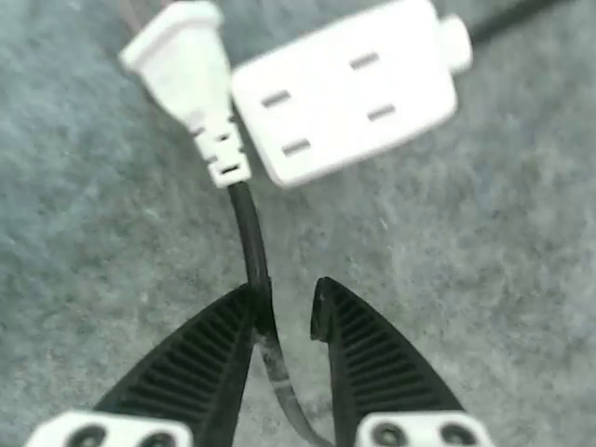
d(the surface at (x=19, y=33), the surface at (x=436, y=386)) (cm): 13
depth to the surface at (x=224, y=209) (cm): 13
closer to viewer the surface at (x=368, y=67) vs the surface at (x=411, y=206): surface at (x=368, y=67)
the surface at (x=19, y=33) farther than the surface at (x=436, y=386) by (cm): 2
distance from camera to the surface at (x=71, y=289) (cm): 14
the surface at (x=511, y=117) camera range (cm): 12
